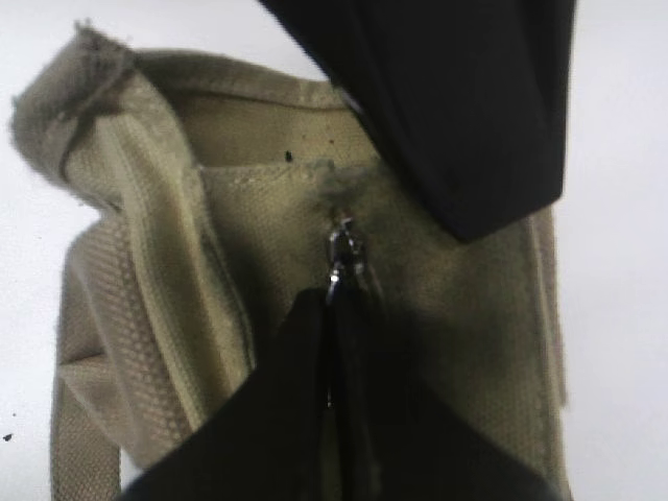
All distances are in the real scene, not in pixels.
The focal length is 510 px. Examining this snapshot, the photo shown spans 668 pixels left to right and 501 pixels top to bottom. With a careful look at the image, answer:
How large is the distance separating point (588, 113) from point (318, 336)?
0.25 meters

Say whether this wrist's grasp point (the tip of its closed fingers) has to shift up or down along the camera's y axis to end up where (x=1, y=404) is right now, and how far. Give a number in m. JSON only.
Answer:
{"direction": "down", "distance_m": 0.053}

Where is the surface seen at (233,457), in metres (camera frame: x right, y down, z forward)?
(-0.013, 0.028, 0.063)

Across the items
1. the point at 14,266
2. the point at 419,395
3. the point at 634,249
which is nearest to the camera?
the point at 419,395

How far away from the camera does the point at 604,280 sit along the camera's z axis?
0.910ft

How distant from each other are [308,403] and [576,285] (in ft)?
0.78

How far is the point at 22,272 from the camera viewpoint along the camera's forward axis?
0.24 metres

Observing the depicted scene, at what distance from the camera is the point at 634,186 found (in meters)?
0.28

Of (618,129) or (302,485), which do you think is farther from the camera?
(618,129)

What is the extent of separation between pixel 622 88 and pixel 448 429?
0.933 feet

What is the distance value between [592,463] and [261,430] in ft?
0.88

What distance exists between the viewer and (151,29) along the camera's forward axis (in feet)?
0.85

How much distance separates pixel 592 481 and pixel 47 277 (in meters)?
0.29

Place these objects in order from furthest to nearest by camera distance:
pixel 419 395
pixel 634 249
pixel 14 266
pixel 634 249 > pixel 14 266 > pixel 419 395

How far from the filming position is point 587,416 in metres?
0.27

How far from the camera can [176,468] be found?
0.06 m

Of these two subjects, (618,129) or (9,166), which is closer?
(9,166)

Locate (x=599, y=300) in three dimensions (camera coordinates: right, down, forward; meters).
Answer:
(0.141, 0.037, 0.276)

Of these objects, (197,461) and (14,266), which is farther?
(14,266)

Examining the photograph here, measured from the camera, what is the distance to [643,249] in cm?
28.2

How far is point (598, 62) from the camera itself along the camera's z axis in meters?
0.29

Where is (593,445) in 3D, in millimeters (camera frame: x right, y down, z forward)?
(136, 113, 273)

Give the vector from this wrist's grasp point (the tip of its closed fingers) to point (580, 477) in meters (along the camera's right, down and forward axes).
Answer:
(0.129, 0.103, 0.149)

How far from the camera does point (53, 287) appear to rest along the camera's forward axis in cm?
24.0

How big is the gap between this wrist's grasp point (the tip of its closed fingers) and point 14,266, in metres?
0.19

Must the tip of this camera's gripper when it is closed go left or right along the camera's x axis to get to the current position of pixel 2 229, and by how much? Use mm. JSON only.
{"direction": "left", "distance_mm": 155}

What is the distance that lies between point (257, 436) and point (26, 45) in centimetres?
25.8
